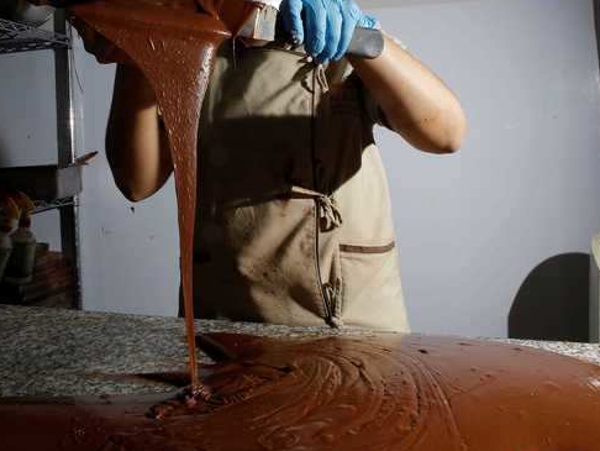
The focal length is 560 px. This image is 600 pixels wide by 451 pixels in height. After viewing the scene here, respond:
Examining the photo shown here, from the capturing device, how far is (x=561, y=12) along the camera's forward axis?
2087 mm

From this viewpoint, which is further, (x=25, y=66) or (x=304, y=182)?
(x=25, y=66)

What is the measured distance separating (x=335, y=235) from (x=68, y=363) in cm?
64

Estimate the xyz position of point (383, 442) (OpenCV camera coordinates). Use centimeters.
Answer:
(10, 26, 69)

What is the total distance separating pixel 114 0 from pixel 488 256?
1797 mm

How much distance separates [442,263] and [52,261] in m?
1.72

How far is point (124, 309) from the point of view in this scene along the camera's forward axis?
261 centimetres

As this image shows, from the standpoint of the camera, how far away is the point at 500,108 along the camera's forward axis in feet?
7.13

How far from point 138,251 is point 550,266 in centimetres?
172

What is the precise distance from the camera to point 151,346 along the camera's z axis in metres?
1.08

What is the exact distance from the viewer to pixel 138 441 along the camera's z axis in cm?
70

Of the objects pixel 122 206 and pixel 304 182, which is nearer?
pixel 304 182

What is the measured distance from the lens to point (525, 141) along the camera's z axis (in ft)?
7.13

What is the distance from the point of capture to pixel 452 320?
91.5 inches

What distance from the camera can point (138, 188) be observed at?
54.8 inches

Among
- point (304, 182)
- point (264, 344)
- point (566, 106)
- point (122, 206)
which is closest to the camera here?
point (264, 344)

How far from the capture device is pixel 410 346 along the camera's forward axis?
40.8 inches

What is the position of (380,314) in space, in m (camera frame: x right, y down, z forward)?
(0.19, 0.21, 1.37)

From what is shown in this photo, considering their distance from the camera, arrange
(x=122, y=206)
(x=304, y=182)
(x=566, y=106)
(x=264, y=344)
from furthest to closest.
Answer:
(x=122, y=206) > (x=566, y=106) > (x=304, y=182) > (x=264, y=344)

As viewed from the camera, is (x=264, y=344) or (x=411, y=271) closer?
(x=264, y=344)

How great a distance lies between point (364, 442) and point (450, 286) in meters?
1.70

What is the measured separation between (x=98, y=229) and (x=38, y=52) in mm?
888

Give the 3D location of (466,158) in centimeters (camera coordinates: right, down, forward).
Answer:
(64, -26, 223)
